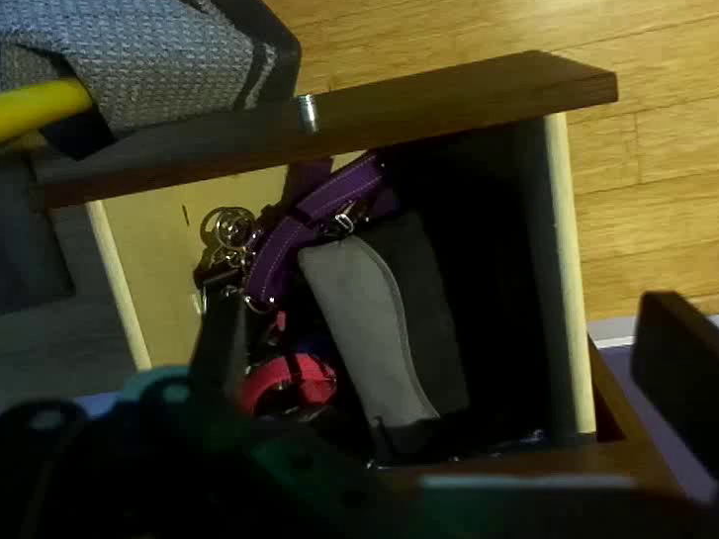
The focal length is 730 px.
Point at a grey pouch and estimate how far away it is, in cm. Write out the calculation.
Location: (370, 272)
Endpoints: (356, 234), (438, 429)
Span in the image = √((438 - 356)² + (429 - 234)²) = 212 px
Real span ≈ 17.0 cm
Distance from the camera = focal length × real span / span in the image = 730 × 17.0 / 212 = 58.5 cm
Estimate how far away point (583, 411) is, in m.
0.477
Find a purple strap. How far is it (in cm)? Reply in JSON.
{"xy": [357, 181], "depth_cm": 58.3}
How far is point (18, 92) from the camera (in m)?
1.118
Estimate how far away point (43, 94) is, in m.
1.133
